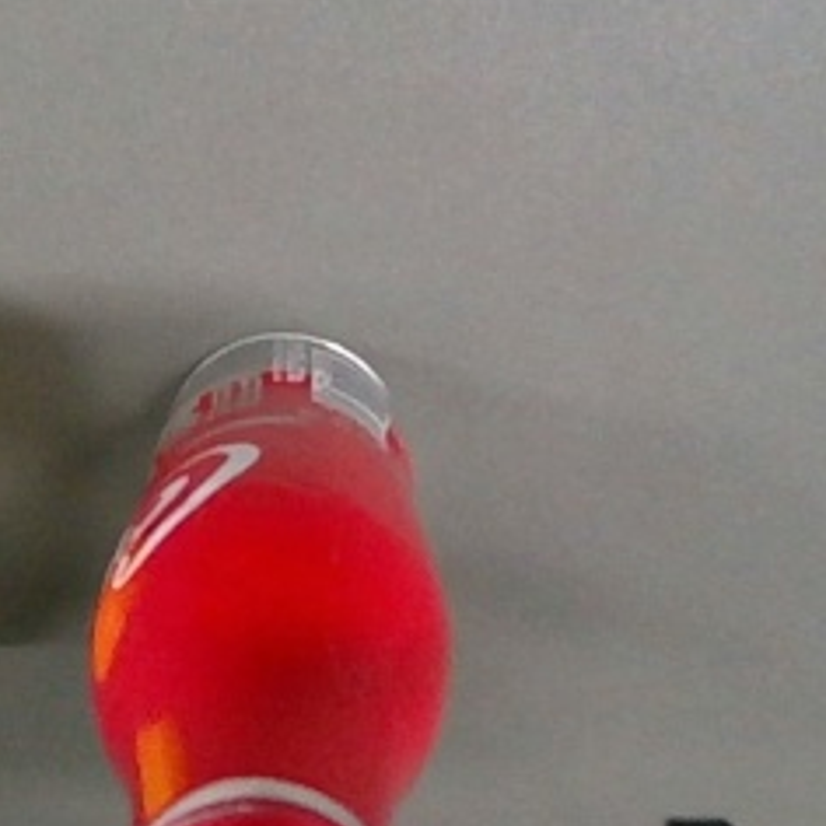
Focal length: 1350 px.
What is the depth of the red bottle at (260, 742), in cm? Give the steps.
True size ≈ 4.0 cm
Edge pixels: (106, 742), (432, 742)
Apparent size = 432 - 106 = 326 px
Distance from the camera = focal length * true size / apparent size = 1350 * 4.0 / 326 = 16.6 cm
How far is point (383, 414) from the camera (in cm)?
27.4
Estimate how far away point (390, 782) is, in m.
0.151
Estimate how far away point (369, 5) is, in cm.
27.0
